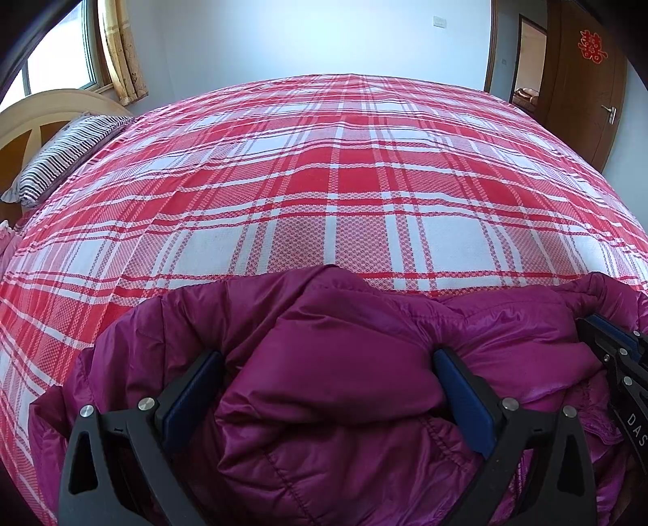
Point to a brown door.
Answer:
[587, 81]

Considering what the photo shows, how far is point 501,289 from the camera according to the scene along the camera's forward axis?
0.365 ft

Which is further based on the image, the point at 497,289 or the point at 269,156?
the point at 269,156

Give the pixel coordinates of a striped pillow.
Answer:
(65, 157)

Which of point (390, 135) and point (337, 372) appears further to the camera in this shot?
point (390, 135)

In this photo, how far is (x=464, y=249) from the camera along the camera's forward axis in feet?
0.421

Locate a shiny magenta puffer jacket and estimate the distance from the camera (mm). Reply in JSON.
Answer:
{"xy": [344, 364], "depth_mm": 81}

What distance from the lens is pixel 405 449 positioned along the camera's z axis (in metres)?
0.073

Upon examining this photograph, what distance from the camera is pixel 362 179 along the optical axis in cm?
17.3

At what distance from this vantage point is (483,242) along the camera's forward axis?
131 mm

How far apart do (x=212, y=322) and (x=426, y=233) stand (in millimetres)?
122

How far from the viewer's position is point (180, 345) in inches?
3.60

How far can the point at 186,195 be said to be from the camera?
191mm

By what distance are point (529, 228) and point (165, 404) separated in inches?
9.21

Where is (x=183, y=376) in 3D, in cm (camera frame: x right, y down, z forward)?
(-5.5, 3.8, 7.9)

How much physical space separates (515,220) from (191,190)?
27.2 centimetres

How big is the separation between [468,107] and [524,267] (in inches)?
19.65

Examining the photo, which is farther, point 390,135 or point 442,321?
point 390,135

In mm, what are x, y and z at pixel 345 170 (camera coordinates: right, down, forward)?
(15, -85, 182)

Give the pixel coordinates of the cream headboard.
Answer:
(40, 109)

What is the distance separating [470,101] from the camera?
0.446 meters
